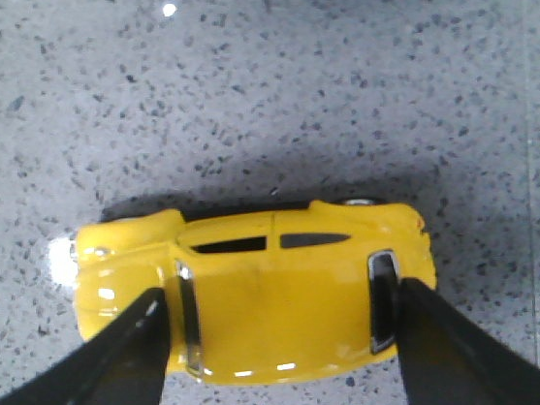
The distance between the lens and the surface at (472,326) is 0.090m.
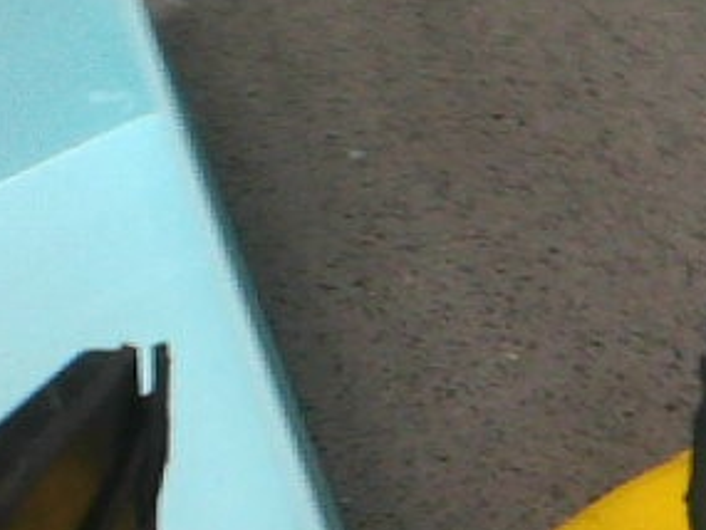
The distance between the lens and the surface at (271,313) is 0.380m.
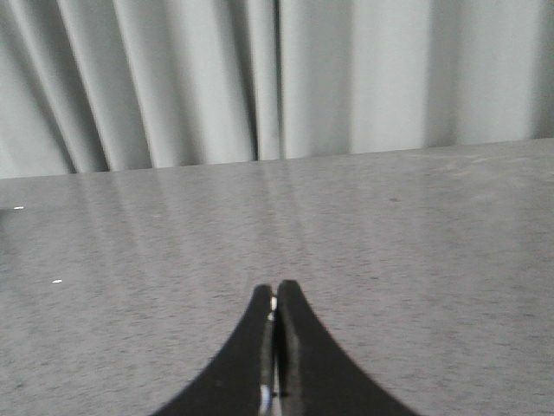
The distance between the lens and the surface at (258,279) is 0.430m.
